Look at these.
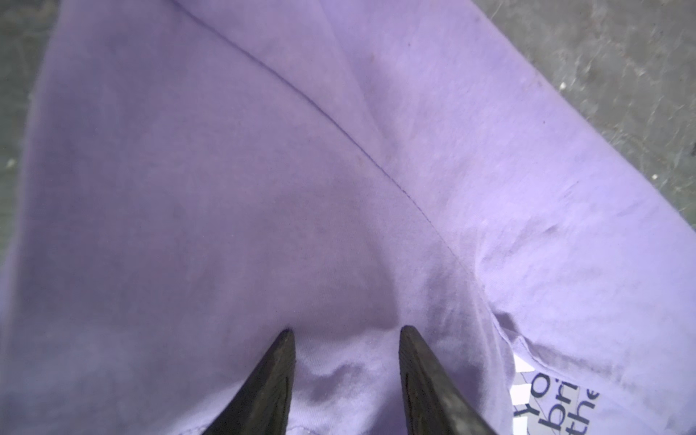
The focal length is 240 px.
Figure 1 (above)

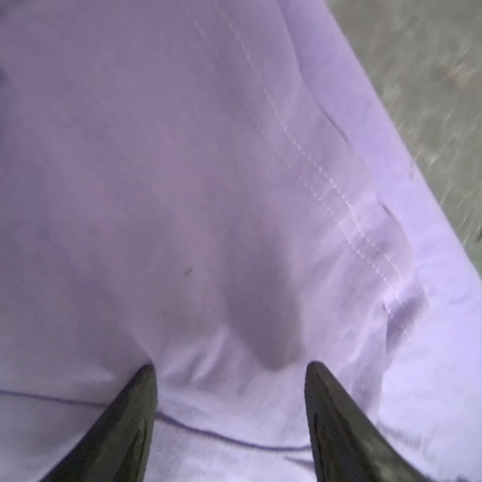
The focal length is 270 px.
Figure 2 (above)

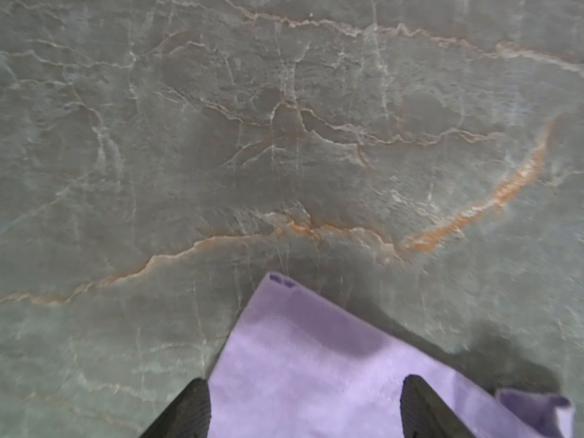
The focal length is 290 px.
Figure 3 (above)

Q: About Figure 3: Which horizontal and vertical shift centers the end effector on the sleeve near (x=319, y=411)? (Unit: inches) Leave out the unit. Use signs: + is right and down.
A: 0.2, 1.0
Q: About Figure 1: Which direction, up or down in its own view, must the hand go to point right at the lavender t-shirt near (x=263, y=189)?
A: up
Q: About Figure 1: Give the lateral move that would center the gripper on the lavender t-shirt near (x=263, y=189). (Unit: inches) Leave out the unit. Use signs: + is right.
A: -1.2
